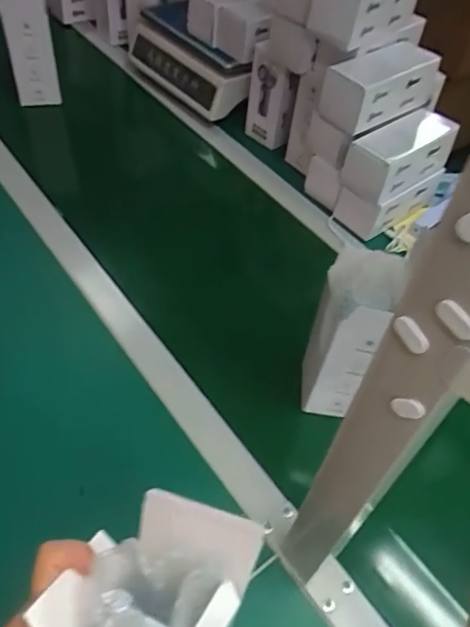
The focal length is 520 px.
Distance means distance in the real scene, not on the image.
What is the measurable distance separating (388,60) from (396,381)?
0.711m

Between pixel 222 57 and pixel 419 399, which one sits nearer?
pixel 419 399

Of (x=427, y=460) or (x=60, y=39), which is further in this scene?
(x=60, y=39)

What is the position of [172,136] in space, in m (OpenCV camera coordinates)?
(-0.124, -0.352, 1.027)

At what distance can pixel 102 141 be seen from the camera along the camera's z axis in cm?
106.1

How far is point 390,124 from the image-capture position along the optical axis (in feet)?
2.497

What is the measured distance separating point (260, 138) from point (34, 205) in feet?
1.370

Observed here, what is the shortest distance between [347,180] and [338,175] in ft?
0.087

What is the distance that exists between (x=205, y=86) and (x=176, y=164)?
0.591 ft

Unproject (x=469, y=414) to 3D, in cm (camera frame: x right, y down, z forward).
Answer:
(38.8, 16.6, 85.3)

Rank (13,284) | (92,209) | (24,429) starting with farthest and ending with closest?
1. (92,209)
2. (13,284)
3. (24,429)

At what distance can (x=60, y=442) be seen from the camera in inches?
23.43

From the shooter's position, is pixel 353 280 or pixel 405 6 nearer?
pixel 353 280

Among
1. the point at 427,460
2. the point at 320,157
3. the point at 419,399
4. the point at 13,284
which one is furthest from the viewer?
the point at 427,460

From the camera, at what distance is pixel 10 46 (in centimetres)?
87.6

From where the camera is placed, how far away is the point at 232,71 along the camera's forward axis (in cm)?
92.6

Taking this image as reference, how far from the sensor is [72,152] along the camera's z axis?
1.080 m

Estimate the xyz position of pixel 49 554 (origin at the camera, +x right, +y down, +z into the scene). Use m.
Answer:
(-0.108, 0.141, 0.314)

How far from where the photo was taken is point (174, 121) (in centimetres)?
99.6

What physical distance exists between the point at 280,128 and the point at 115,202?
43.6cm

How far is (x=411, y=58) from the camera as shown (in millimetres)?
814

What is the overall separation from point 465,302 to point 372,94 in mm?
587

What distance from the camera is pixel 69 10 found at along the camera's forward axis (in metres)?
1.192
